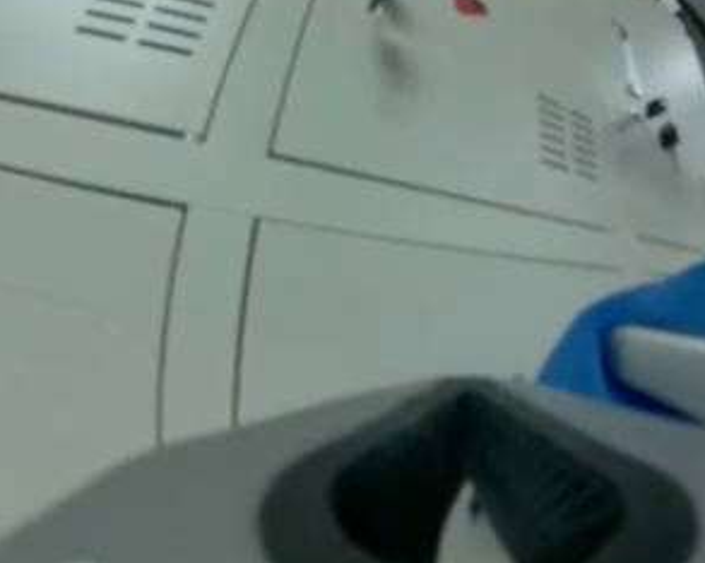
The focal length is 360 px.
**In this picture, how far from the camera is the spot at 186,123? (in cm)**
Maybe 16.1 cm.

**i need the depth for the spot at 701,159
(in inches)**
Around 12.1 in.

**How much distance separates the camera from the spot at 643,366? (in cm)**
I'd estimate 11.0 cm.

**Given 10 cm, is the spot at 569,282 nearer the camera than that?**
No

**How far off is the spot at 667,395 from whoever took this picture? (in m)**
Looks like 0.101 m.

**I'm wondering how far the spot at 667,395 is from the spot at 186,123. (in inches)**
I'd say 9.1 in.

